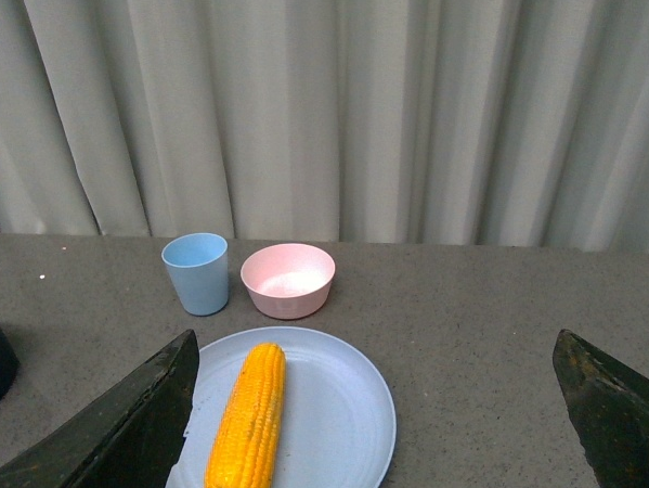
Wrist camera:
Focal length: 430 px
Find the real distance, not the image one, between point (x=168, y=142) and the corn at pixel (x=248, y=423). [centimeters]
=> Around 42.5 cm.
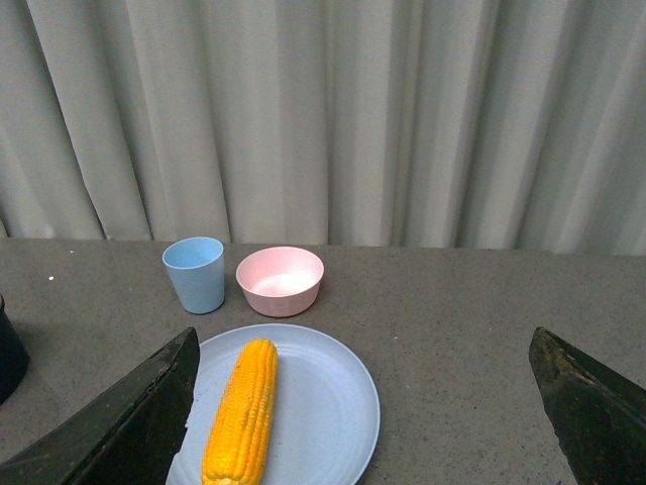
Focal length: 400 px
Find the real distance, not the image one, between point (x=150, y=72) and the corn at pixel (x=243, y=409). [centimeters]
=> Around 46.1 cm.
